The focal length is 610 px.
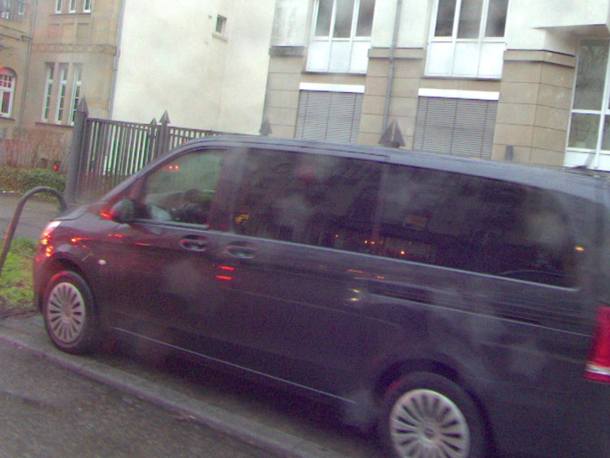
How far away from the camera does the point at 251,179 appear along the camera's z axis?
419 cm

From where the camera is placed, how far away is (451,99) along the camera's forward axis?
1468cm

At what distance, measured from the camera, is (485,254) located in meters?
3.23

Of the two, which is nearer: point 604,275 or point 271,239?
point 604,275

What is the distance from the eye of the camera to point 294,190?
3765 mm

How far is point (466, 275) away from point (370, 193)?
0.88m

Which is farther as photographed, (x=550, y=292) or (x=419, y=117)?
(x=419, y=117)

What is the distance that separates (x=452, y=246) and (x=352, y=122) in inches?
524

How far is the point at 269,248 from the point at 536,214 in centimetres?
169

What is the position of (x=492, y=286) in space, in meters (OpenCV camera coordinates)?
(0.99, 0.29, 3.13)

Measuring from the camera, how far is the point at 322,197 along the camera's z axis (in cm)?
390

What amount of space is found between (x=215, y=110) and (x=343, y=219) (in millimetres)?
23905

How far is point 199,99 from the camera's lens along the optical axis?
2596cm

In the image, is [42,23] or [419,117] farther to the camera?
[42,23]

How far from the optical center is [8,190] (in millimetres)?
18623

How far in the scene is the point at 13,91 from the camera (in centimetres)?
2471

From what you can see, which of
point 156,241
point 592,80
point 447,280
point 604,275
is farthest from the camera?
point 592,80

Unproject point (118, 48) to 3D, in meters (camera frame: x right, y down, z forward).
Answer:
(-6.57, -6.21, 22.39)

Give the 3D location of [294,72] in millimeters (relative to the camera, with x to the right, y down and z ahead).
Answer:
(-270, -4325, 17405)

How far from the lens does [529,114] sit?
13.5m

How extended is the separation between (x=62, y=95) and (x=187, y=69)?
4671 millimetres

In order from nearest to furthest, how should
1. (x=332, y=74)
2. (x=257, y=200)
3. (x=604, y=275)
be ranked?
(x=604, y=275) < (x=257, y=200) < (x=332, y=74)

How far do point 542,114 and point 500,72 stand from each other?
1503 mm
